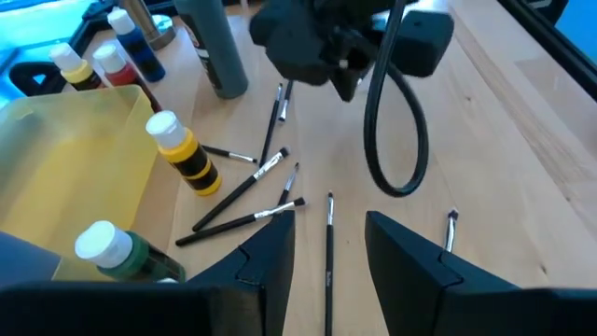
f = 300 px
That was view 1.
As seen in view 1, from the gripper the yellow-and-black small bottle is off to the left.
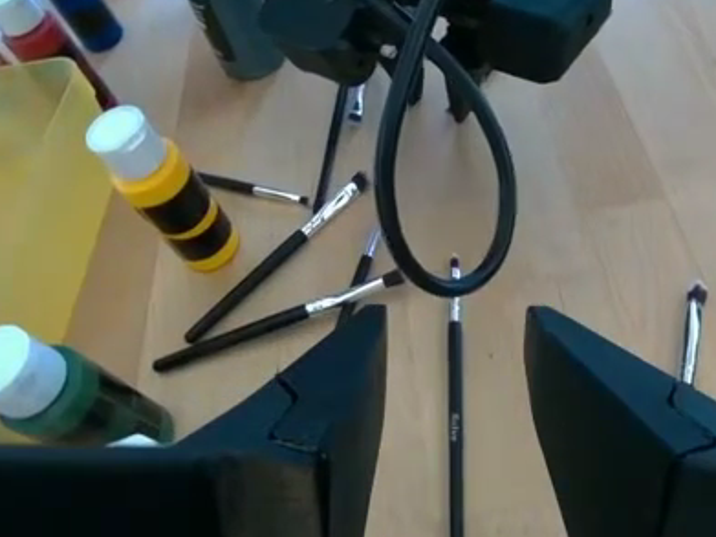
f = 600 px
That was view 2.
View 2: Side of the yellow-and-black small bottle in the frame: left.
